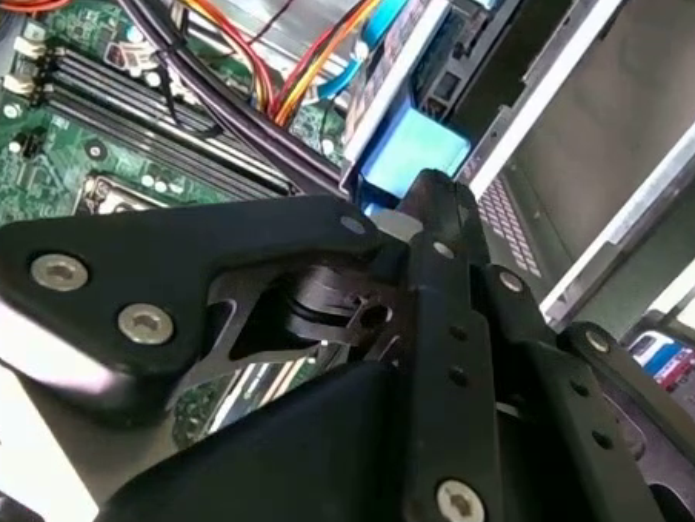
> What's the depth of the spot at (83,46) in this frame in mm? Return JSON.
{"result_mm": 305}
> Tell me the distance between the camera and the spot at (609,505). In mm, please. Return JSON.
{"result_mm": 72}
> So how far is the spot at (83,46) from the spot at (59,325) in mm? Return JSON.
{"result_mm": 279}
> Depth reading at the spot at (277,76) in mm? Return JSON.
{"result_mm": 319}
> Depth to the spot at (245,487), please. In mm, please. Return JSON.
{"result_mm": 65}
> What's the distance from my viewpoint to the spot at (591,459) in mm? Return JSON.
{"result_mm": 78}
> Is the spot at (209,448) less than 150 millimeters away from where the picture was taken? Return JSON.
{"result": true}
